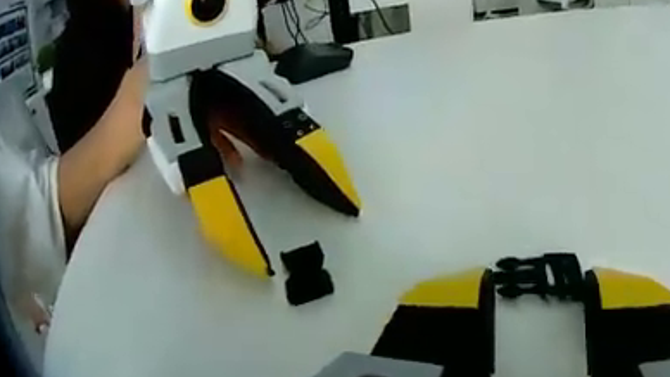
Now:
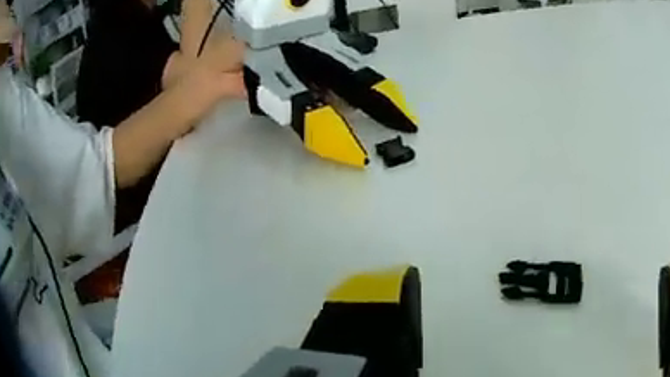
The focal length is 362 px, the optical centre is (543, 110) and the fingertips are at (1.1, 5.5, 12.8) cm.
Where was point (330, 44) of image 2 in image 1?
[255, 72]
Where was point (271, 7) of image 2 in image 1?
[168, 24]
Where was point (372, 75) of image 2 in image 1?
[302, 117]
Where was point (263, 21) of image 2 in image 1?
[159, 43]
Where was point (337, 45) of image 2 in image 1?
[265, 74]
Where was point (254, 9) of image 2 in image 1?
[149, 26]
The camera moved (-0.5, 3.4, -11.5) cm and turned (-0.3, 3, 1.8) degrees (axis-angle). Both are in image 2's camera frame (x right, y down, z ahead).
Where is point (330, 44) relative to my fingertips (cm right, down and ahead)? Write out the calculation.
Match in image 1: (255, 72)
Lens distortion: too large to triangulate
Depth by eye ≈ 26.6 cm
Right of the camera ≈ -18.1 cm
Down from the camera ≈ -5.7 cm
From the fingertips = (right, down, depth) − fingertips = (-18.1, -5.7, 26.6) − (1.1, 5.5, 12.8) = (-19.2, -11.2, 13.8) cm
Between the fingers? no
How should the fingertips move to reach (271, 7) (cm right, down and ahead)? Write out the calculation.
Match in image 1: (168, 24)
Lens distortion: too large to triangulate
Depth by eye ≈ 20.2 cm
Right of the camera ≈ -19.9 cm
Down from the camera ≈ -7.5 cm
From the fingertips = (right, down, depth) − fingertips = (-19.9, -7.5, 20.2) − (1.1, 5.5, 12.8) = (-21.0, -13.0, 7.4) cm
Between the fingers? no
